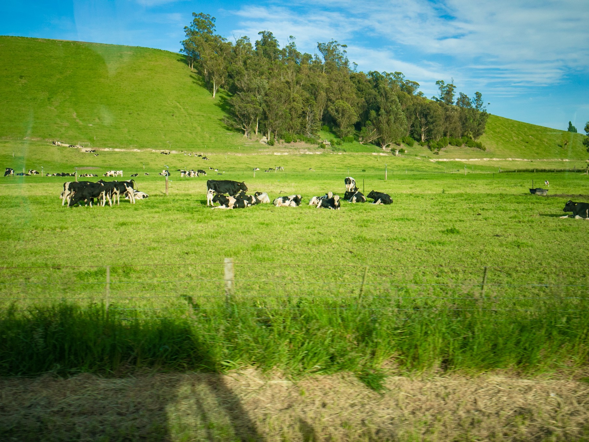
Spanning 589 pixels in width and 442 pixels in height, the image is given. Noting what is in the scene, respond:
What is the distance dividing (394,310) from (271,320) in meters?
1.84

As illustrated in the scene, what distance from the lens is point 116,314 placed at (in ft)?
18.6

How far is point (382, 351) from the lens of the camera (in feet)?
16.0

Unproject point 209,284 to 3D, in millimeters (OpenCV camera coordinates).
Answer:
(-1674, 1263, 7620)

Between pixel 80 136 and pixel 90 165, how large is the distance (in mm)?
22335

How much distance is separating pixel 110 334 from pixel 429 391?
4.08 metres

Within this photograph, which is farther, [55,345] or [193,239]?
[193,239]

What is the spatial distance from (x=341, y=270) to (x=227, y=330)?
13.8ft

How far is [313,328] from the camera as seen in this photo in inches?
203

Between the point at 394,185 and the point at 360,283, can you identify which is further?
the point at 394,185

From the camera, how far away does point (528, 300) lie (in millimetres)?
6757

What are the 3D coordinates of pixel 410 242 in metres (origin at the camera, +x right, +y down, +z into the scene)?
(3.53, 0.66, 11.60)

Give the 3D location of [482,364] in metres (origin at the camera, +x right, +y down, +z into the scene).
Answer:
(2.38, 1.81, 4.81)

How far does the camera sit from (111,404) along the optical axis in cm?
416

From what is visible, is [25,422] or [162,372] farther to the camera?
[162,372]

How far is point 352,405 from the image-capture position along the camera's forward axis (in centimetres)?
418

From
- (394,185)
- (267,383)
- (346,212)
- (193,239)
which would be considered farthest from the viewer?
(394,185)

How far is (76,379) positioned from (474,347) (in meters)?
4.91

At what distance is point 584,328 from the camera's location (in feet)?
17.2

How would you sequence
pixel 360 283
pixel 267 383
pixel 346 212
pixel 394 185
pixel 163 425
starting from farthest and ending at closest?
1. pixel 394 185
2. pixel 346 212
3. pixel 360 283
4. pixel 267 383
5. pixel 163 425

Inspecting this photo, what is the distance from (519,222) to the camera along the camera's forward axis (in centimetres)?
1520

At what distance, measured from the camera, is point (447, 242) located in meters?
11.6

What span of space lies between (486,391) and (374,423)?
1521 millimetres
